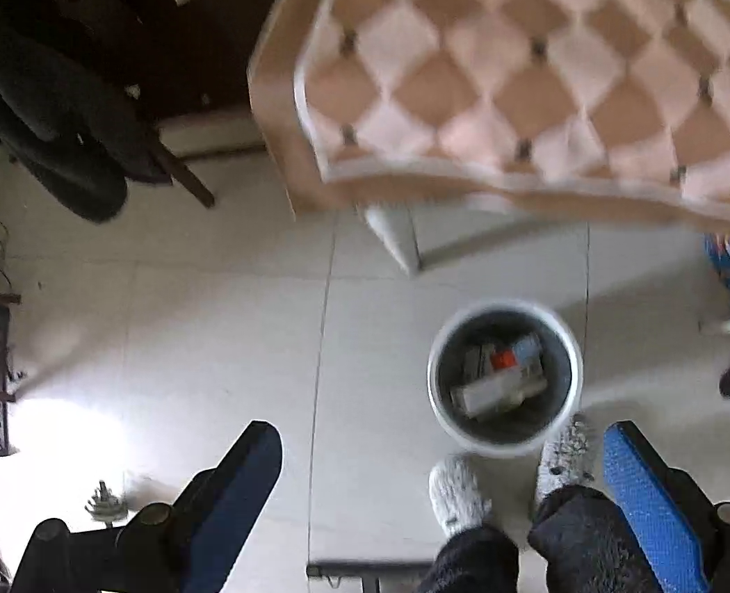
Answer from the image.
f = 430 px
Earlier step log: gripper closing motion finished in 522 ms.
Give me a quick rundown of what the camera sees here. The view looks down on a pale tiled floor, with a table covered by a diamond-patterned cloth at the top. A round bin with some boxes inside sits near the feet of someone in fuzzy light footwear. Two dark gripper fingers with blue pads reach in from the bottom.
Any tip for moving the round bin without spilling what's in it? Keep it upright and grip the rim.
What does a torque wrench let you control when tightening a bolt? How much torque is applied
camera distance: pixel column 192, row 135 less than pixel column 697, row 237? No
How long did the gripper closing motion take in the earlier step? It took 522 ms.
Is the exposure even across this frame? No, there's a blown-out bright patch on the floor at the left while the top left corner is very dark.
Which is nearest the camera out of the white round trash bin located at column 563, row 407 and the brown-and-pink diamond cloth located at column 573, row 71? The brown-and-pink diamond cloth
